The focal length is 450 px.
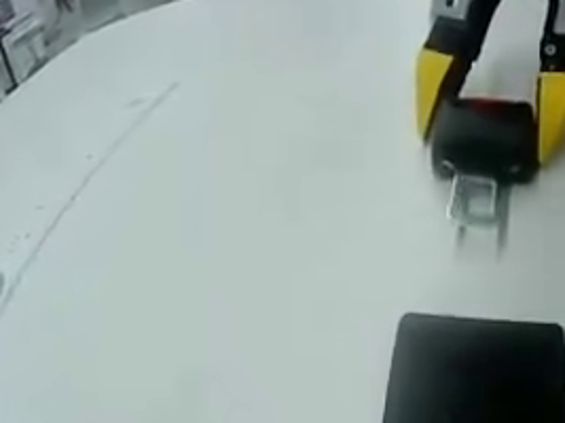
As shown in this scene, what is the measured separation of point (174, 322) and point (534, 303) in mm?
150

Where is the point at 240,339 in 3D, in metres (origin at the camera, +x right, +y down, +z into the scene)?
(-0.019, 0.049, 0.175)

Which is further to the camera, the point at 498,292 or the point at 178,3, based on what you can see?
the point at 178,3

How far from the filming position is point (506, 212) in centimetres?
18.4

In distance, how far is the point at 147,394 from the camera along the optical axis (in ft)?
0.553

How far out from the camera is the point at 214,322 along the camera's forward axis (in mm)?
185

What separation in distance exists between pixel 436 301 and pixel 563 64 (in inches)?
5.46

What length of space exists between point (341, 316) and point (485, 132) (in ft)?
0.358

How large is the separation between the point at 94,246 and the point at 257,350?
5.59 inches

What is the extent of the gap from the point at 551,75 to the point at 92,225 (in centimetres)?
27.8

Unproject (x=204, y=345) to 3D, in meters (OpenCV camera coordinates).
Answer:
(-0.034, 0.052, 0.178)

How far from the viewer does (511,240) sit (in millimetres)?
172

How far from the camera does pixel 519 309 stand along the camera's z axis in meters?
0.145

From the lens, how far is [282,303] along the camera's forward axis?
182 millimetres

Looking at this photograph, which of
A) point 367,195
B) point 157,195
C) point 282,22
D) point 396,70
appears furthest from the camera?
point 282,22

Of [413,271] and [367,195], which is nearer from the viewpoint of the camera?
[413,271]

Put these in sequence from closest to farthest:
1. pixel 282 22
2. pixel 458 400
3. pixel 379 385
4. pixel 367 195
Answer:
pixel 458 400 → pixel 379 385 → pixel 367 195 → pixel 282 22

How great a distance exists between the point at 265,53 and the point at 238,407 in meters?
0.344

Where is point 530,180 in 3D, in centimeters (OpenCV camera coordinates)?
(11.9, -1.8, 19.5)

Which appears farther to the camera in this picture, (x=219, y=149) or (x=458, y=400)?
(x=219, y=149)

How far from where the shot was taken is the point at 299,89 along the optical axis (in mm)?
332

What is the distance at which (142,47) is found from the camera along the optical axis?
60.2 cm

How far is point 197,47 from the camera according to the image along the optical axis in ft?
1.661
